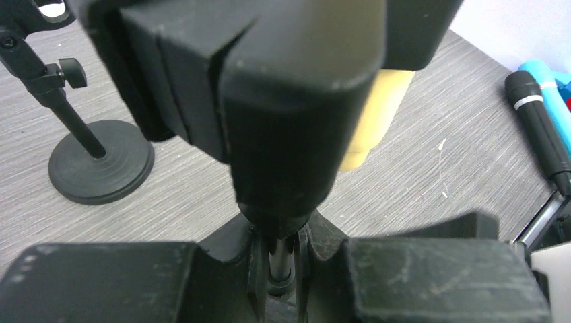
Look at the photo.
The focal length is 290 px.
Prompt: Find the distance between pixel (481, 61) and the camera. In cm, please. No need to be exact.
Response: 57 centimeters

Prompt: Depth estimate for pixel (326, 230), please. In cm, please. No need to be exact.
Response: 9 centimeters

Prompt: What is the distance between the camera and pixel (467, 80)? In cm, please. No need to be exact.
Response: 54 centimeters

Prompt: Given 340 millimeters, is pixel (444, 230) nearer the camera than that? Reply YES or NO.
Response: YES

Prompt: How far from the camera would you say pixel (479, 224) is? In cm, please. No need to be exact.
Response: 12 centimeters

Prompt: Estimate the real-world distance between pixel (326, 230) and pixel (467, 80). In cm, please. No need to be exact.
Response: 58 centimeters

